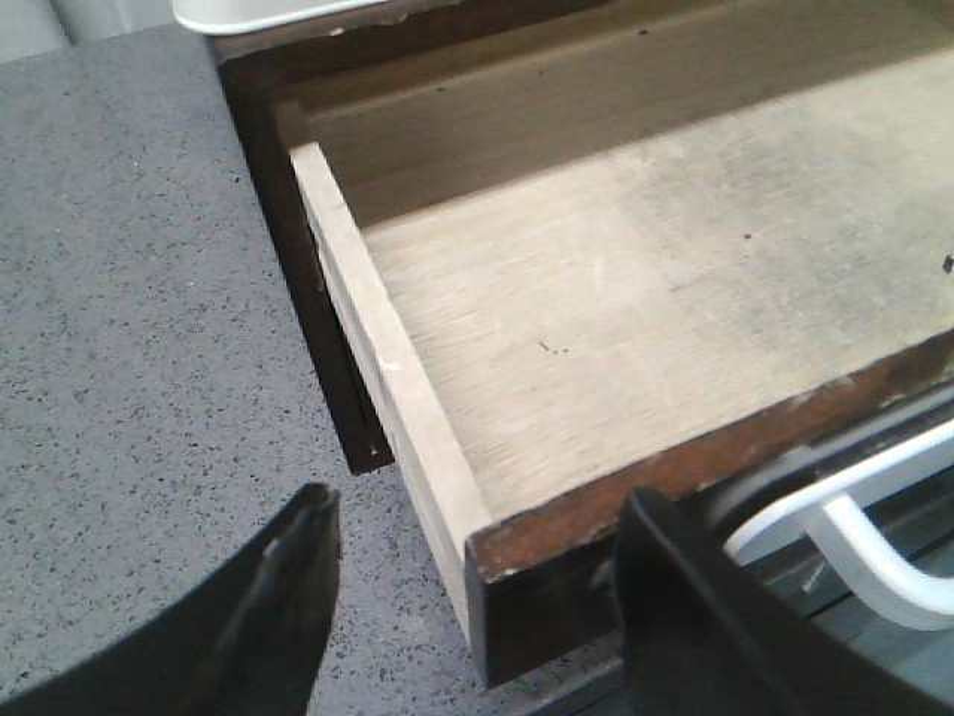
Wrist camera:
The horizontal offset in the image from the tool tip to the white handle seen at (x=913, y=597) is 88 millimetres to the right.
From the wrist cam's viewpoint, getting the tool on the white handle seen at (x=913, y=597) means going down.
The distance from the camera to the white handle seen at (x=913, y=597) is 148 millimetres.
